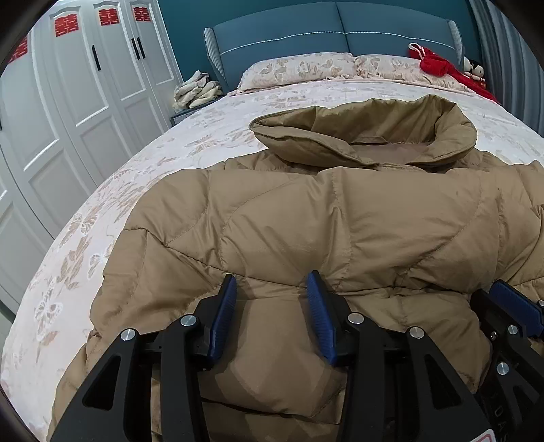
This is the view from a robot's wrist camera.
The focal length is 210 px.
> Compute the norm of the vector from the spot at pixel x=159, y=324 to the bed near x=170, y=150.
45.5cm or so.
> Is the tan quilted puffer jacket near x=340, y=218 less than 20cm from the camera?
Yes
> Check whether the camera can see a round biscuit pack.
No
